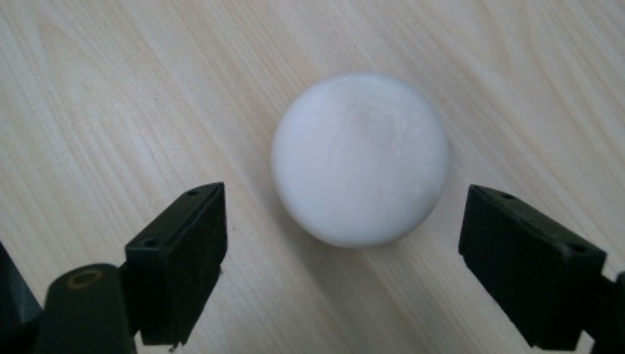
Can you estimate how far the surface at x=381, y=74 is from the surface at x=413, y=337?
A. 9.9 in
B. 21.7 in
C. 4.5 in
C.
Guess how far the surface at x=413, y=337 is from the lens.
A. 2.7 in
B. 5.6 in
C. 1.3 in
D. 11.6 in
B.
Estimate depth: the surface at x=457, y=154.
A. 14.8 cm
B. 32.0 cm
A.
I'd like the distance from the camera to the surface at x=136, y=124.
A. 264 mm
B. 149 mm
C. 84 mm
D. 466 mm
B.
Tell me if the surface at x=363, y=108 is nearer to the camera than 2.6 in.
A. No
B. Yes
A.
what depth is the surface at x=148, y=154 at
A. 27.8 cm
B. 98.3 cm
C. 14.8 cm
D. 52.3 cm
C.
